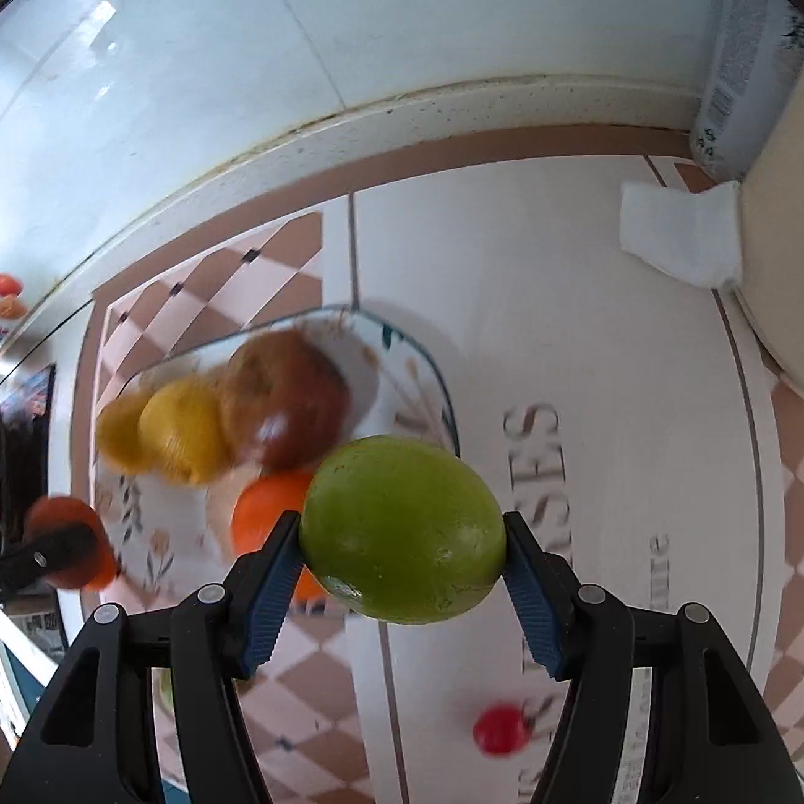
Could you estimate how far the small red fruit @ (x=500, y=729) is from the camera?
14.0 cm
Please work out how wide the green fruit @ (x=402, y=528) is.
5.5 cm
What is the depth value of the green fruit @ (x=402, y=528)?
8.9 cm
